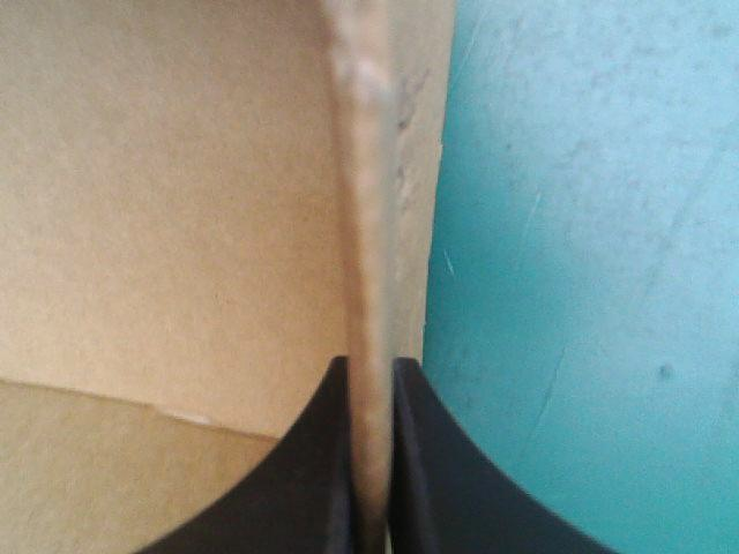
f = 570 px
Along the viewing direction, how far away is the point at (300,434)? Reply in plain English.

The depth is 0.088 m.

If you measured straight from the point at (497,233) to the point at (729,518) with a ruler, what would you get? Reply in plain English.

I'd say 0.119 m.

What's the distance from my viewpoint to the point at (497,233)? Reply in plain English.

About 0.185 m.

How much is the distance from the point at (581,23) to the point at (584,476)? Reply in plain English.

About 0.145 m.

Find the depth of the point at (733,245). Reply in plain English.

I'd say 0.172 m.

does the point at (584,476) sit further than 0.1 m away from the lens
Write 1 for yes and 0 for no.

1

